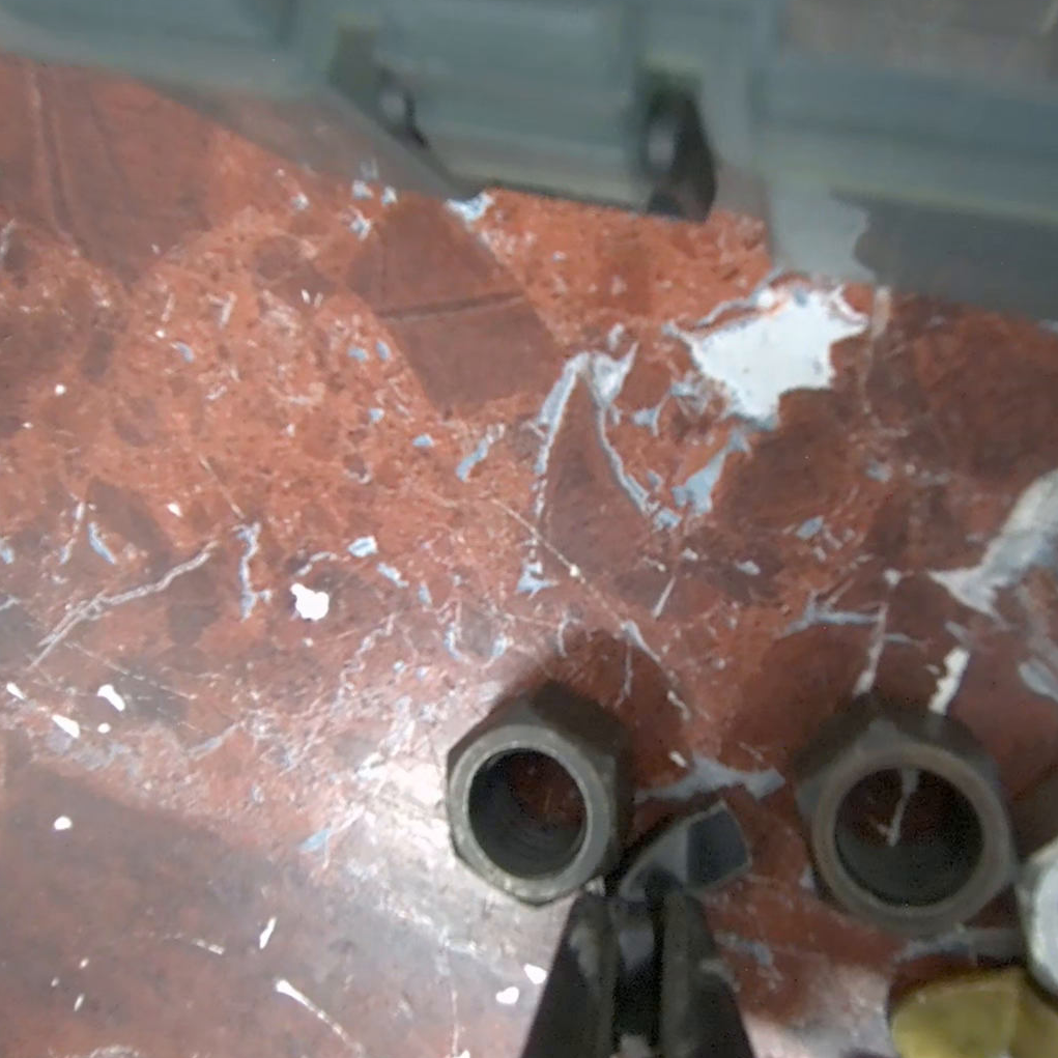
the black nut at column 539, row 849 aperture needed: 24 millimetres
depth at the dark grey plastic organiser case: 45 millimetres
range the dark grey plastic organiser case at column 863, row 102 to the black nut at column 539, row 849: 90 millimetres
